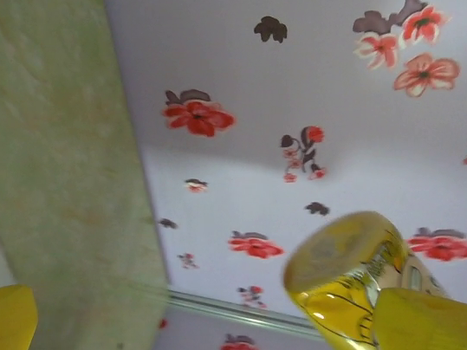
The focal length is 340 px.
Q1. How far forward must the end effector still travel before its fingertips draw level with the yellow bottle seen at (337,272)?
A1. 5.0 centimeters

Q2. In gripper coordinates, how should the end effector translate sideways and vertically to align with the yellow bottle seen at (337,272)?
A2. 6.2 centimeters right; 4.5 centimeters down

